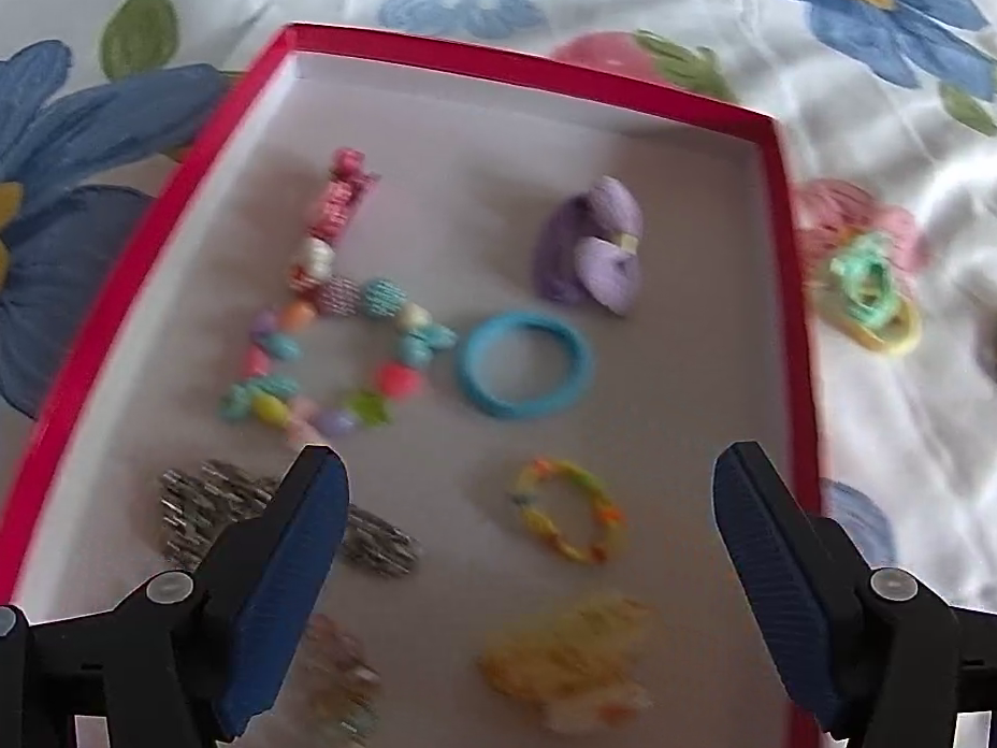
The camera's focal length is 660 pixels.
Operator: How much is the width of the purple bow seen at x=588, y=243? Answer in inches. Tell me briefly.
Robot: Probably around 1.3 inches.
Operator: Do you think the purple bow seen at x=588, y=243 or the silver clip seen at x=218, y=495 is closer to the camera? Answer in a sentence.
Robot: The silver clip is closest.
